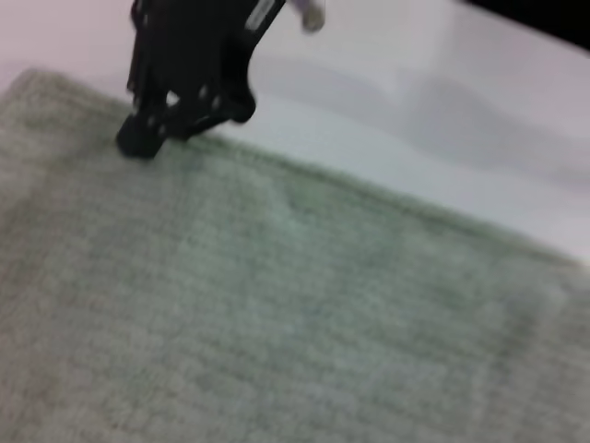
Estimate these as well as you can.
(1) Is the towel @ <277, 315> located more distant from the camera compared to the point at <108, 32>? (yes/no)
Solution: No.
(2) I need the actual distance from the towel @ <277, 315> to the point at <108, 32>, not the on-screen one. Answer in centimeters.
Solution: 25 cm.
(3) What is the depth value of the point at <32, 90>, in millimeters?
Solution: 367 mm.
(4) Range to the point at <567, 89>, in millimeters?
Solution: 472 mm.
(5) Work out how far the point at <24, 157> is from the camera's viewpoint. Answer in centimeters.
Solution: 34 cm.
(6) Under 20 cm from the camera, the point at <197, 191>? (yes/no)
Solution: No.
